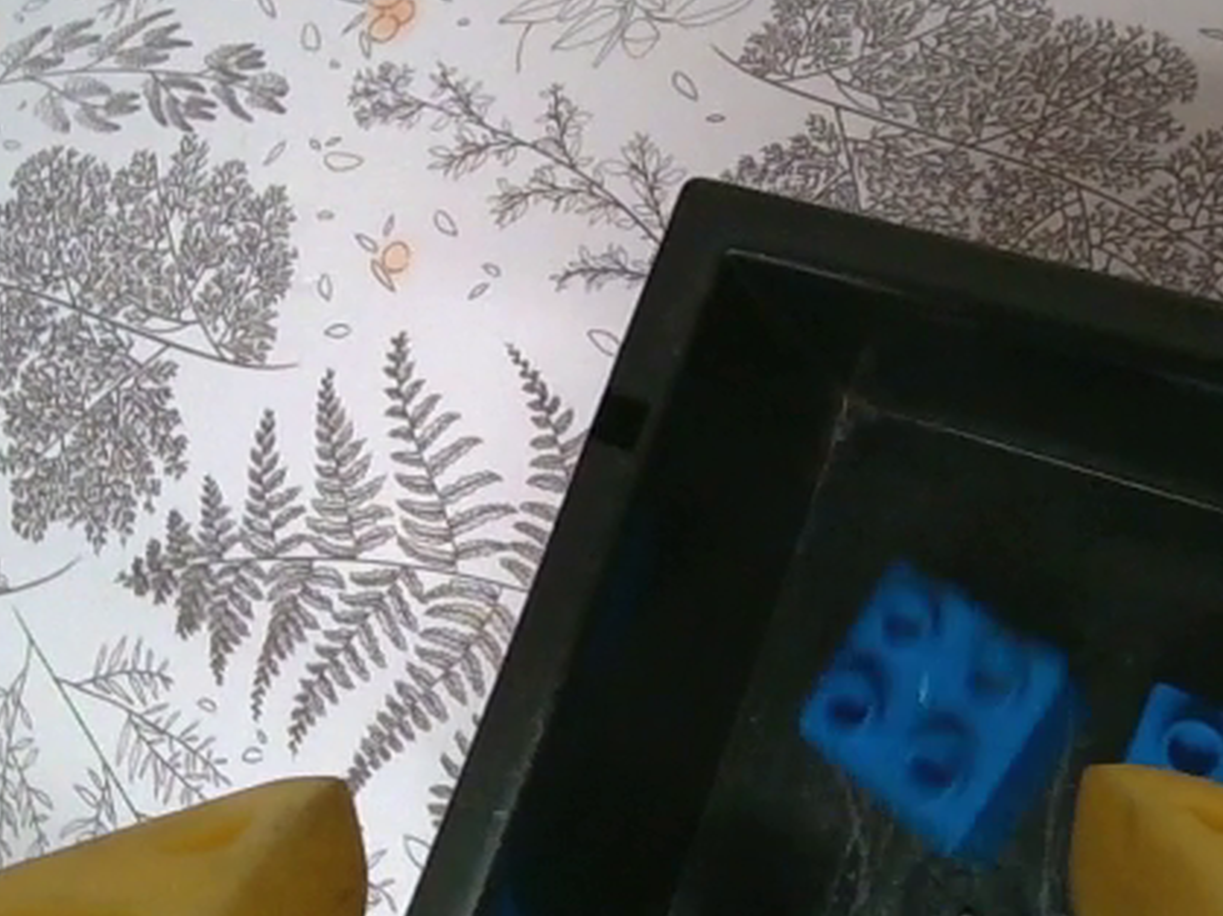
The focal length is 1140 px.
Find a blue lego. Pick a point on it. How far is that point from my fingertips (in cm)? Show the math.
Where the fingertips would meet: pixel (717, 824), depth ~ 9.3 cm
Blue lego: pixel (944, 710), depth ~ 17.7 cm
Forward = object depth - fingertip depth = 17.7 - 9.3 = 8.4 cm
Right of the fingertips ~ 3.6 cm
Down from the fingertips ~ 1.4 cm
Total distance = sqrt(forward**2 + right**2 + down**2) = sqrt(8.4**2 + 3.6**2 + 1.4**2) = 9.2 cm
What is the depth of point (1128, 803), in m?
0.083
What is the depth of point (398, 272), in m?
0.263
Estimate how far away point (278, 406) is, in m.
0.265
